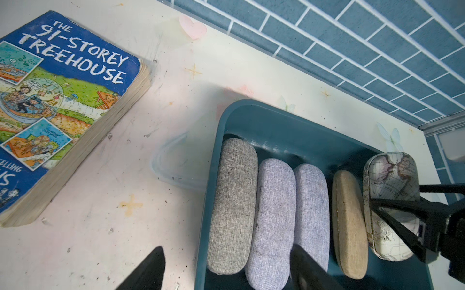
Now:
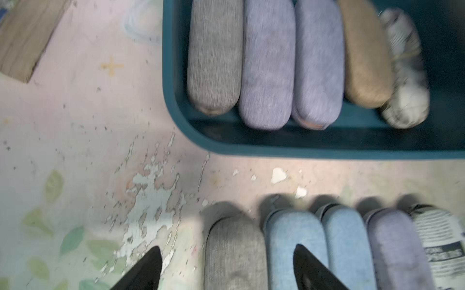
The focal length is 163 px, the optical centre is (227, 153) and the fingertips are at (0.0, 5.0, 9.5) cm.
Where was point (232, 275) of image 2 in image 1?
out of view
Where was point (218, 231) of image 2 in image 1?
out of view
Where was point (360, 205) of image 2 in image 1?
out of view
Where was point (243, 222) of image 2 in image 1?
out of view
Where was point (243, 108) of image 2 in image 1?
[249, 274]
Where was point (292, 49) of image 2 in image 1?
[293, 220]
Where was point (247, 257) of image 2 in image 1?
out of view
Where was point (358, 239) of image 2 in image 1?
out of view
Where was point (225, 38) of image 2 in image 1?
[243, 207]
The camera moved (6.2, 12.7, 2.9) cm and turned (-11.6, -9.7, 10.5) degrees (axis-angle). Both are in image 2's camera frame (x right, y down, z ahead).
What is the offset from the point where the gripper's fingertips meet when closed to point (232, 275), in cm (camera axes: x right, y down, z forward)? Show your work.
Match in image 1: out of view, so can't triangulate
Depth by eye ≈ 14.7 cm
Right of the camera ≈ 0.5 cm
Down from the camera ≈ 10.2 cm
Offset = (right, down, depth) - fingertips = (0.5, 10.2, 14.7) - (0.0, 5.0, 9.5) = (0.5, 5.2, 5.2) cm
Is that point where the fingertips would close? no
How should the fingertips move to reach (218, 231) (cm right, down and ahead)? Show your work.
Match in image 1: out of view, so can't triangulate
Depth by eye ≈ 15.7 cm
Right of the camera ≈ -0.9 cm
Down from the camera ≈ 7.0 cm
Offset = (right, down, depth) - fingertips = (-0.9, 7.0, 15.7) - (0.0, 5.0, 9.5) = (-0.9, 2.0, 6.2) cm
Is that point where the fingertips would close? no
